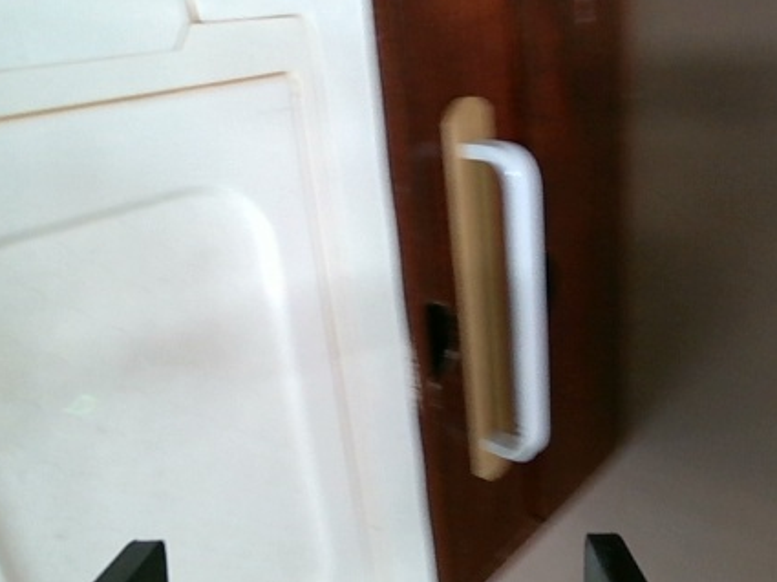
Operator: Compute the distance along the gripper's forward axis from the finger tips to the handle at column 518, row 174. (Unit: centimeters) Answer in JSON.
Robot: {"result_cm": 16.6}
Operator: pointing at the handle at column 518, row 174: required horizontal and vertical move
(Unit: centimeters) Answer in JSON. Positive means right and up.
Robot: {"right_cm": 5.5, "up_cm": 7.6}
